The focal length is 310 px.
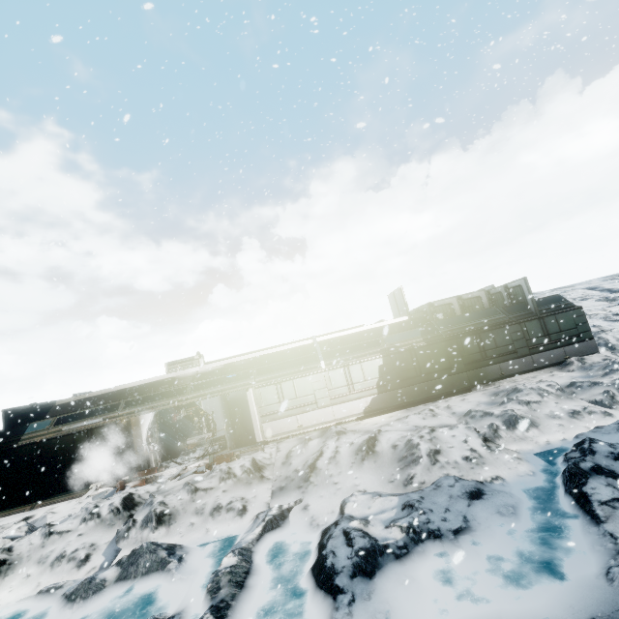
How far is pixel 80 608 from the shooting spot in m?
7.79

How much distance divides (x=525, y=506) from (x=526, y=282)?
1323cm

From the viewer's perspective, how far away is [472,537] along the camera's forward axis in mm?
6922

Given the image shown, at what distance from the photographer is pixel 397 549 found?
687cm

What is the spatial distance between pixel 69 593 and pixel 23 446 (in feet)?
33.8

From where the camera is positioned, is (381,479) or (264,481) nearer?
(381,479)

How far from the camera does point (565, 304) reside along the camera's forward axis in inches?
678

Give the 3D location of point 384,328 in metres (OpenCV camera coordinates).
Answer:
(4.60, 1.16, 19.00)

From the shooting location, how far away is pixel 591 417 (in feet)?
36.0

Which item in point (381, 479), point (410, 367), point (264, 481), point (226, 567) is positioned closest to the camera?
point (226, 567)

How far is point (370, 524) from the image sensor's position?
7.88 metres

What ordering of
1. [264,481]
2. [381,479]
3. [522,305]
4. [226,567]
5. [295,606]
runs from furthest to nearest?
[522,305]
[264,481]
[381,479]
[226,567]
[295,606]

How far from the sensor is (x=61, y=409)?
17.8 meters

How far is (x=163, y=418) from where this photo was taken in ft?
79.6

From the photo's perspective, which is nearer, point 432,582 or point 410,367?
point 432,582

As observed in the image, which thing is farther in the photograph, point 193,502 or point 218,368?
point 218,368

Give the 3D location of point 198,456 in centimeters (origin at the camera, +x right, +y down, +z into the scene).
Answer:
(-554, 738, 1548)

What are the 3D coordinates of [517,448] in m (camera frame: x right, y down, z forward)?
(7.00, 4.66, 10.40)

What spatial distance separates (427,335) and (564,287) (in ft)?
133

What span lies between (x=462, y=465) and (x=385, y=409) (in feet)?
20.2

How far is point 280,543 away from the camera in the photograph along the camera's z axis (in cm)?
874

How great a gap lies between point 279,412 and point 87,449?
9550 mm

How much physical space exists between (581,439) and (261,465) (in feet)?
37.7
